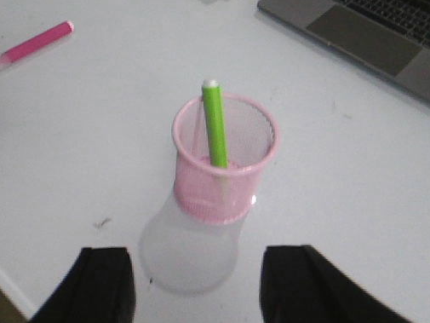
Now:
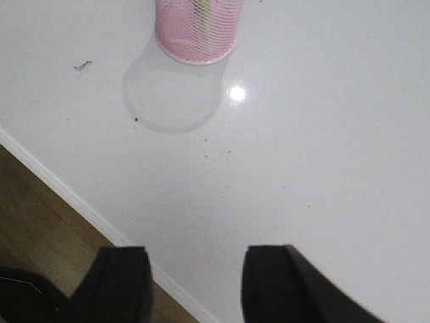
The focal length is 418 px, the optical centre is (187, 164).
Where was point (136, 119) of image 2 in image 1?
[151, 280]
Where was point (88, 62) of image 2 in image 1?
[107, 219]
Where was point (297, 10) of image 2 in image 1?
[309, 170]
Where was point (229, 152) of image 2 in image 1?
[245, 319]
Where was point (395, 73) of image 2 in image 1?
[409, 237]
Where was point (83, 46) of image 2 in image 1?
[105, 201]
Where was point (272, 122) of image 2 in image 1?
hidden
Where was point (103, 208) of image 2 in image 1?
out of view
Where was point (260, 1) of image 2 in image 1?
[274, 160]
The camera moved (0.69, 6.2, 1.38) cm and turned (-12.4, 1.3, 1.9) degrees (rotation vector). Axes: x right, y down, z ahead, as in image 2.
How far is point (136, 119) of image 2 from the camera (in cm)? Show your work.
Same point in image 1: (151, 280)
Lens distortion: small
Without the rotation = (151, 280) rotated by (12.4, -1.3, -1.9) degrees = (145, 188)
Shift in y = 188 - 119 = 69 px
Pixels from centre = 188 - 164 = 24 px
Depth = (focal length * move down - pixels from centre * move ahead) / shift = (418 * 6.2 - 24 * 1.38) / 69 = (2591.6 - 33.12) / 69 = 2558.48 / 69 = 37.1 cm
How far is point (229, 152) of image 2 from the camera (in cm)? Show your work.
Same point in image 1: (245, 319)
Lens distortion: small
Without the rotation = (245, 319) rotated by (12.4, -1.3, -1.9) degrees = (236, 220)
Shift in y = 220 - 152 = 68 px
Pixels from centre = 220 - 164 = 56 px
Depth = (focal length * move down - pixels from centre * move ahead) / shift = (418 * 6.2 - 56 * 1.38) / 68 = (2591.6 - 77.28) / 68 = 2514.32 / 68 = 37.0 cm
